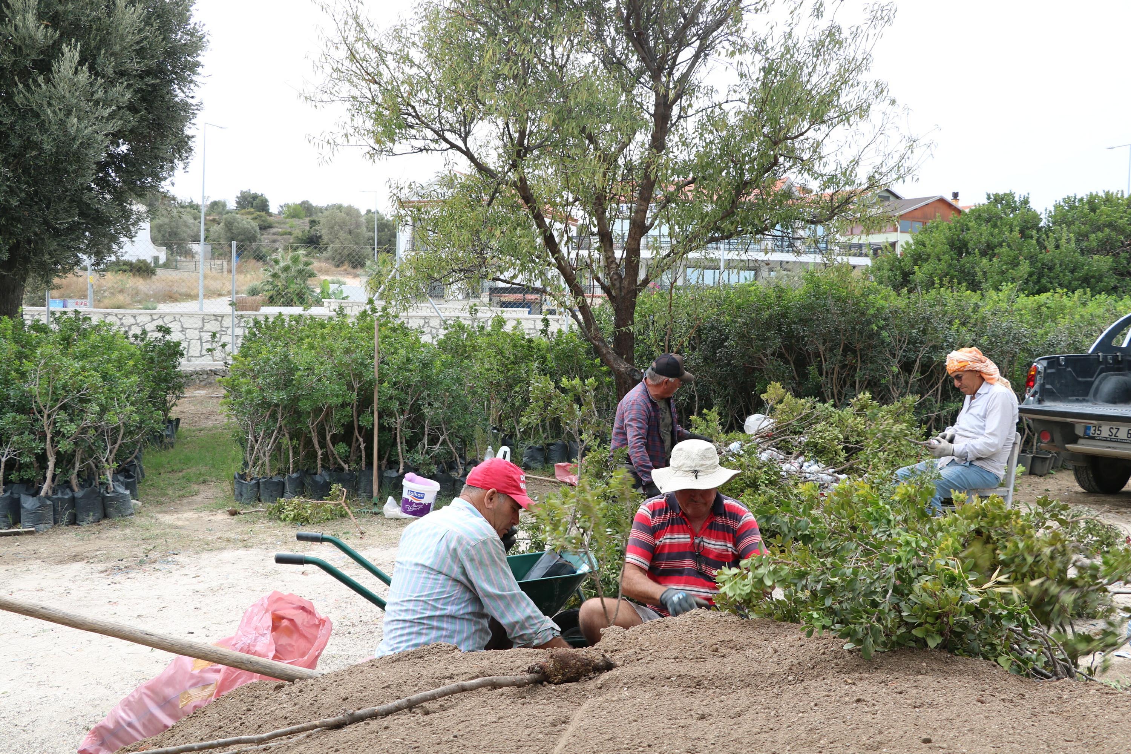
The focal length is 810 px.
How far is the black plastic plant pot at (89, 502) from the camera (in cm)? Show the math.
Endpoints: (89, 486), (88, 524)
Physical size ≈ 33.8 cm
Size in the image = √((89 − 88)² + (524 − 486)²) = 38 px
Depth = focal length × physical size ÷ size in the image = 810 × 33.8 ÷ 38 = 720.5 cm
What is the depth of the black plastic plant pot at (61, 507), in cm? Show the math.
Endpoints: (61, 485), (65, 525)
Physical size ≈ 34.8 cm
Size in the image = √((65 − 61)² + (525 − 485)²) = 40 px
Depth = focal length × physical size ÷ size in the image = 810 × 34.8 ÷ 40 = 704.7 cm
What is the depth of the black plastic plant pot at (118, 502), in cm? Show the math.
Endpoints: (117, 482), (117, 517)
Physical size ≈ 32.3 cm
Size in the image = 517 − 482 = 35 px
Depth = focal length × physical size ÷ size in the image = 810 × 32.3 ÷ 35 = 747.5 cm
